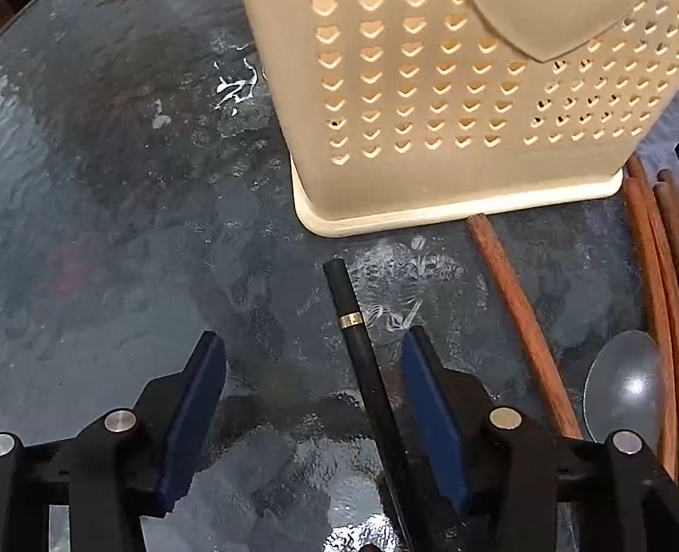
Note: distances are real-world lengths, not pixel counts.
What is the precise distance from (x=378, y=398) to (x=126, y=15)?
0.930ft

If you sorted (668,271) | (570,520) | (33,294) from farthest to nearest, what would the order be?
(33,294)
(668,271)
(570,520)

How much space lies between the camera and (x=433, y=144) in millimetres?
113

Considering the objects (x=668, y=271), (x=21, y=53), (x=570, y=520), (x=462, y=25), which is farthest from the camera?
(x=21, y=53)

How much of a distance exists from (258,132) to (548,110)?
0.381 ft

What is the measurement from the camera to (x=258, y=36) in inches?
2.95

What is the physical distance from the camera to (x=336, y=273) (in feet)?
0.464

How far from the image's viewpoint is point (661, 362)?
0.365 ft

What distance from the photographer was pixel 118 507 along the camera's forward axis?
5.6 cm

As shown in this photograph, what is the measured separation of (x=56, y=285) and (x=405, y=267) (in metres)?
0.137

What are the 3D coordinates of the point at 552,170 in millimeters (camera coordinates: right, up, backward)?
(73, 34, -130)

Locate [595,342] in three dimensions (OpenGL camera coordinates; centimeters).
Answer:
(8.6, -2.5, -12.6)

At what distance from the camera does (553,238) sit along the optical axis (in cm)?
14.1

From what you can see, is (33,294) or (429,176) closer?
(429,176)

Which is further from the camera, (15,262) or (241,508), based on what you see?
(15,262)

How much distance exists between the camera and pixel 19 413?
0.127 metres

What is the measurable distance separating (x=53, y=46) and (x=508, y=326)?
0.328 m

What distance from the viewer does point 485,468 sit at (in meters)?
0.072

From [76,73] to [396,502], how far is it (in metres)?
0.274

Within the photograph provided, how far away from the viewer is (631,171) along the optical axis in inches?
5.71

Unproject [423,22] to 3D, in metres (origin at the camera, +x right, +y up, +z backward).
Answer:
(0.017, 0.049, -0.073)

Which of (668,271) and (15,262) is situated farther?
(15,262)

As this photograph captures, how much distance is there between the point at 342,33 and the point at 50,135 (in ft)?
0.638
